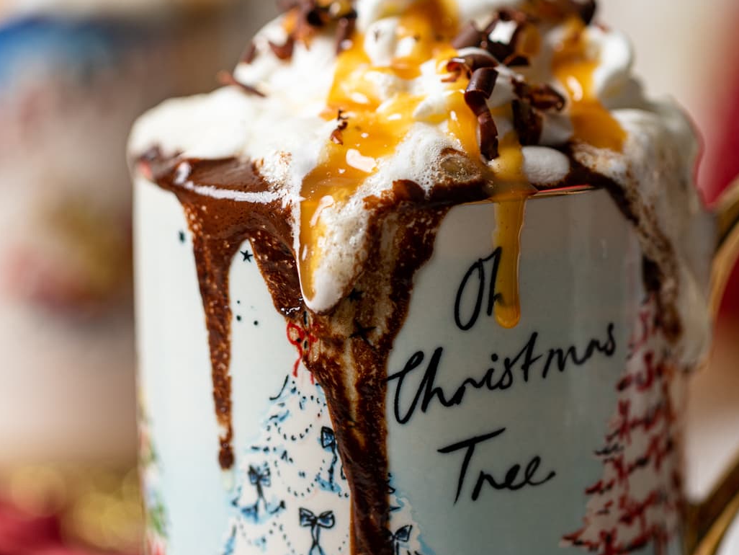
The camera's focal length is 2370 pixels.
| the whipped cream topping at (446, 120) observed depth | 36.2 cm |
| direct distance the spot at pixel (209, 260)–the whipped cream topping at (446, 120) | 4.4 cm |
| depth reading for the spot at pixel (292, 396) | 36.8 cm |
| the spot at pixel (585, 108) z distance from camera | 37.7 cm |
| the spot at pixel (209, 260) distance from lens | 37.1 cm |
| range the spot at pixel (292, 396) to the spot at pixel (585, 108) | 6.5 cm |
